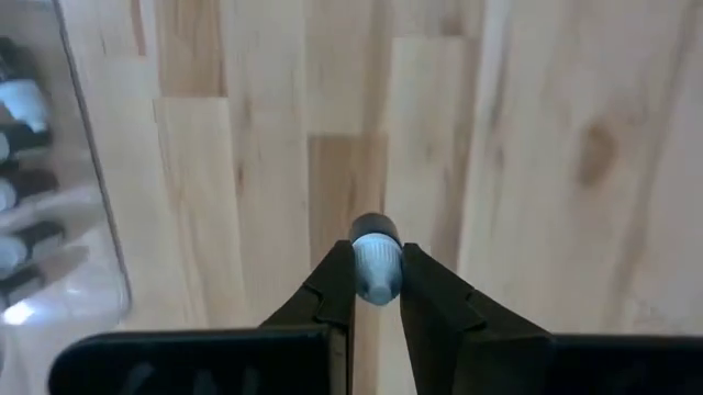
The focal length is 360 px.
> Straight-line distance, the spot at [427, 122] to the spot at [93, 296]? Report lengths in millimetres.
248 millimetres
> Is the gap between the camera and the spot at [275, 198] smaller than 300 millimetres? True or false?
true
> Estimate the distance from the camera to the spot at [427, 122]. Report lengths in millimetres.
187 millimetres
